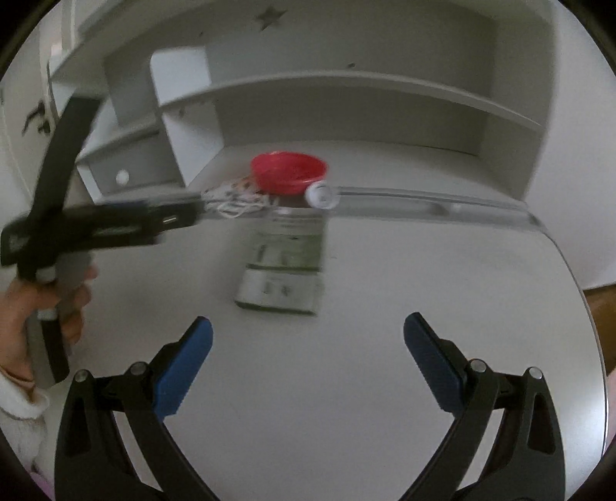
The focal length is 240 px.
How far away from the viewer does the spot at pixel x=405, y=446 sit?
10.8 cm
In this image, is the spot at pixel x=221, y=432 over 8 cm away from the camera?
Yes
Estimate the true distance between the spot at pixel x=468, y=81 and the spot at pixel x=221, y=432.
52.9 cm
I want to know how far the spot at pixel x=409, y=423 is from the spot at pixel x=384, y=72.
42.1 cm
